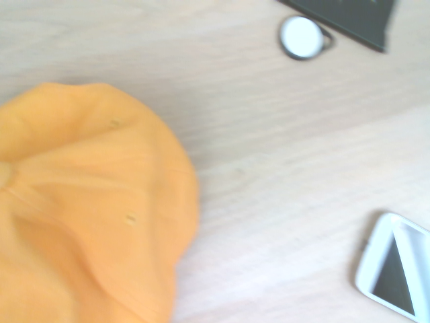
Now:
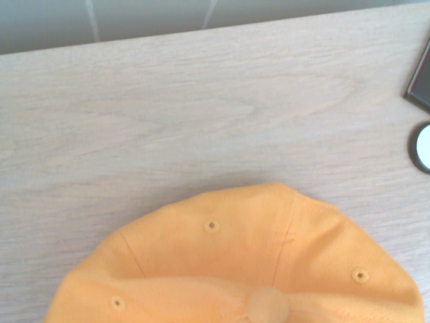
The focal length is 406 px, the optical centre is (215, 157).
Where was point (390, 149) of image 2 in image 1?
[264, 41]
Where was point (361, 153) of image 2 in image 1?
[240, 45]
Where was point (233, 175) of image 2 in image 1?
[132, 67]
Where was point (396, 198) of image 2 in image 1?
[271, 81]
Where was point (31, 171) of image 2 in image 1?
out of view
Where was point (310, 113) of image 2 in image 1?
[195, 14]
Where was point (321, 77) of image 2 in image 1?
out of view
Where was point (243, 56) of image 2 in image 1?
out of view
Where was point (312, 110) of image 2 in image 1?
[196, 11]
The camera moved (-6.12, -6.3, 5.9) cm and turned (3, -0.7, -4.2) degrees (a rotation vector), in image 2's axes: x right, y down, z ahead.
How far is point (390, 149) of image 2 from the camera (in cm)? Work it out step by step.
Match in image 1: (264, 41)
Lens distortion: small
Corrected for the turn = (264, 41) rotated by (-3, 0.7, 4.2) degrees = (276, 67)
Disparity in x = 276 - 390 = -114 px
Pixels from centre = 276 - 215 = 61 px
Depth = (focal length · move right - pixels from centre · move ahead) / disparity = (406 · (-6.12) - 61 · 5.9) / (-114) = (-2484.72 - 359.9) / (-114) = -2844.62 / (-114) = 25.0 cm
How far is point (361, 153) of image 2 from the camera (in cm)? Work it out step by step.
Match in image 1: (240, 45)
Lens distortion: small
Corrected for the turn = (240, 45) rotated by (-3, 0.7, 4.2) degrees = (252, 70)
Disparity in x = 252 - 361 = -109 px
Pixels from centre = 252 - 215 = 37 px
Depth = (focal length · move right - pixels from centre · move ahead) / disparity = (406 · (-6.12) - 37 · 5.9) / (-109) = (-2484.72 - 218.3) / (-109) = -2703.02 / (-109) = 24.8 cm
